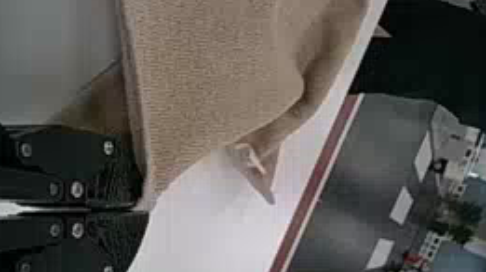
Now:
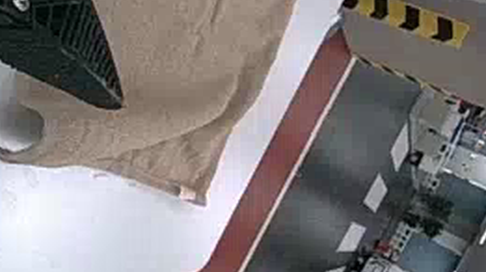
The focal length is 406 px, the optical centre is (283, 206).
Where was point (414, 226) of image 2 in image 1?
[443, 234]
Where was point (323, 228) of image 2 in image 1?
[349, 247]
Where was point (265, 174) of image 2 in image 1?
hidden
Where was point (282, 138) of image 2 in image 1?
hidden
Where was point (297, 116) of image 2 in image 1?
hidden
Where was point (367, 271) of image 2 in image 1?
out of view
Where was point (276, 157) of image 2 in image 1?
hidden
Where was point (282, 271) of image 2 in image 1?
out of view
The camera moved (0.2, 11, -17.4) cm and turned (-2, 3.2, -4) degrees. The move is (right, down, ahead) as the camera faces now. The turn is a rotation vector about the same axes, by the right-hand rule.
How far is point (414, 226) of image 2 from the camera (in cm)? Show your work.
Match in image 1: (443, 234)
Lens distortion: small
Corrected for the turn = (443, 234) rotated by (2, -3.2, 4) degrees = (415, 229)
Disparity in y = 229 - 226 = 3 px, too small to triangulate
Depth ~ 1427.7 cm
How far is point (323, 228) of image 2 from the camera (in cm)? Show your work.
Match in image 1: (349, 247)
Lens distortion: small
Corrected for the turn = (349, 247) rotated by (2, -3.2, 4) degrees = (323, 236)
Disparity in y = 236 - 228 = 8 px, too small to triangulate
Depth ~ 516.9 cm
